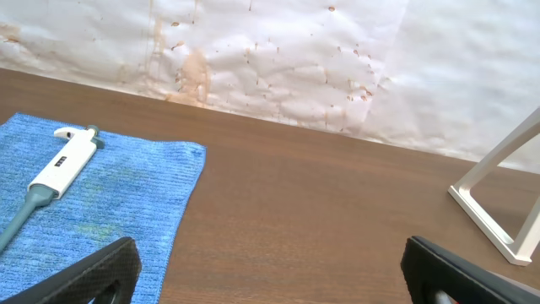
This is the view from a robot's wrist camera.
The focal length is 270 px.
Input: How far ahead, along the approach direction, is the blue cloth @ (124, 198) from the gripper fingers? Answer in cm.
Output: 19cm
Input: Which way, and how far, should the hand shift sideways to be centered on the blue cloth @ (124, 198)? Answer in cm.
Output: left 18cm
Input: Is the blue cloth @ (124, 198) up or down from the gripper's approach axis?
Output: down
